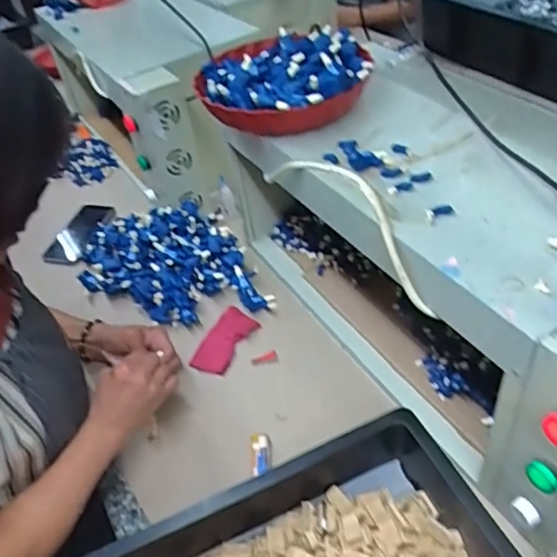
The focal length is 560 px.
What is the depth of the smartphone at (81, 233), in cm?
109.1
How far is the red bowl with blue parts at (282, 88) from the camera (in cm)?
75.6
